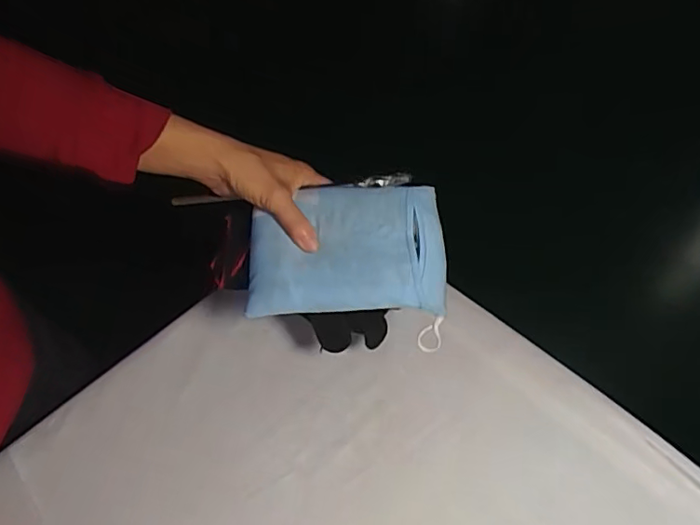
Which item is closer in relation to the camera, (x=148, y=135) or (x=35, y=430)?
(x=148, y=135)

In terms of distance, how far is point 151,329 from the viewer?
1.905 ft

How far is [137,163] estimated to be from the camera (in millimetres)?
435

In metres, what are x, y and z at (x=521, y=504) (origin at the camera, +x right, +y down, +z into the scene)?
(0.152, 0.213, 0.482)

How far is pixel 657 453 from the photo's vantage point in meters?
0.491

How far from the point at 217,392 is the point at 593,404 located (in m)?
0.370

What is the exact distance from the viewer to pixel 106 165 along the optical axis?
429mm

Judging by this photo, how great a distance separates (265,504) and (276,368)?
132 millimetres

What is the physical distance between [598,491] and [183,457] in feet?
1.243

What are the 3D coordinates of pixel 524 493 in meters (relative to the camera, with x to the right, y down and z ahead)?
(0.155, 0.206, 0.487)

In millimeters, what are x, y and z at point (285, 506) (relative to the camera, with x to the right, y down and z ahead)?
(-59, 222, 497)

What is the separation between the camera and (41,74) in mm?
392

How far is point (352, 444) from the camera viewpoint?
0.522 m

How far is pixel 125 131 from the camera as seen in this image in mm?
419

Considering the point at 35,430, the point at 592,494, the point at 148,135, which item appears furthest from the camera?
the point at 35,430

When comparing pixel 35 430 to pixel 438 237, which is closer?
pixel 438 237

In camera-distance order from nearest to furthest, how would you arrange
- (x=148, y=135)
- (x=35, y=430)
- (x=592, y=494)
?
(x=148, y=135), (x=592, y=494), (x=35, y=430)

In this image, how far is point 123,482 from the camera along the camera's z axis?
1.674ft

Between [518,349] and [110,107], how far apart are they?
444 millimetres

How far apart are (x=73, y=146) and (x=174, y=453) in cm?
29.4

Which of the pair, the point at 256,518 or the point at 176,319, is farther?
the point at 176,319

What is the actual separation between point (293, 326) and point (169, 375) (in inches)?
5.38

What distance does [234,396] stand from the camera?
21.75 inches
